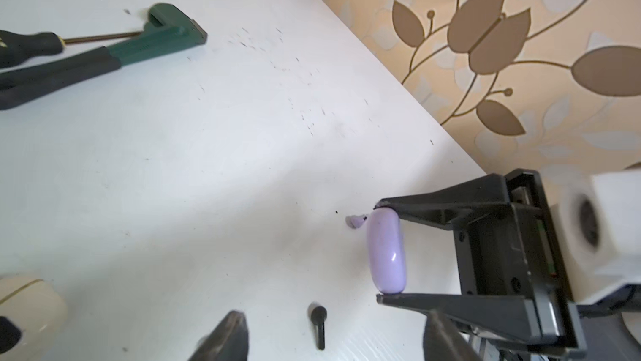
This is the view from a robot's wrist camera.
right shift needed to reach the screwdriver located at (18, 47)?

no

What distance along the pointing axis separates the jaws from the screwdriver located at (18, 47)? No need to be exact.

20 centimetres or so.

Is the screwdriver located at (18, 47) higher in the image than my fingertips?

Yes.

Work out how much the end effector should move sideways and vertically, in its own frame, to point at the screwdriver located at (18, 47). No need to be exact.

You'd move 27 centimetres to the left and 6 centimetres up.

